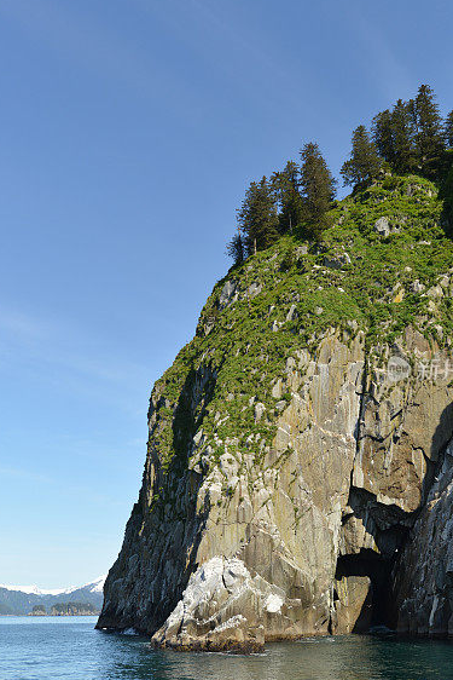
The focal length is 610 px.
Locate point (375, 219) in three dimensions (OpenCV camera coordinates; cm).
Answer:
(1945, -1561, 7936)

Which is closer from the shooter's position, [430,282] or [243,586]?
[243,586]

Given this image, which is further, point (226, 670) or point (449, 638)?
point (449, 638)

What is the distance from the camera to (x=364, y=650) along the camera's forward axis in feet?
136

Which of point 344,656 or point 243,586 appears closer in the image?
point 344,656

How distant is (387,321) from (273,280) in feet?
63.4

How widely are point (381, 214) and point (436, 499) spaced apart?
3946cm

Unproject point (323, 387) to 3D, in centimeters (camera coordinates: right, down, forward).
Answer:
(1000, 496, 6216)

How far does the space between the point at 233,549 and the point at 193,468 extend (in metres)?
10.7

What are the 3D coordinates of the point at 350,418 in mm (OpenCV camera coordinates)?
(12796, 8024, 61564)

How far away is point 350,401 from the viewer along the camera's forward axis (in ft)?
203

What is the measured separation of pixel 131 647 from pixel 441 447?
3479 cm

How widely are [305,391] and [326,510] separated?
11.9 m

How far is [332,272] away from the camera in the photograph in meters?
72.8

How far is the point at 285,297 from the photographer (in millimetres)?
71628

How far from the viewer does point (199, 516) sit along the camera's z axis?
182 ft

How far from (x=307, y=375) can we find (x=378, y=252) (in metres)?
21.2

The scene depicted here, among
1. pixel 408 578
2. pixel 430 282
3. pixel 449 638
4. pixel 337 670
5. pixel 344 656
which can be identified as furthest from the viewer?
pixel 430 282

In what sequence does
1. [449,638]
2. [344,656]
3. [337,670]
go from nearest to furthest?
[337,670] → [344,656] → [449,638]

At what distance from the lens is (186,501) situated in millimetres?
64651

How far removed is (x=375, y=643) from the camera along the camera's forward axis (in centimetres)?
4710

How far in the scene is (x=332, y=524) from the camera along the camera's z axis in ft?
189

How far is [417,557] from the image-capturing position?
54.0m
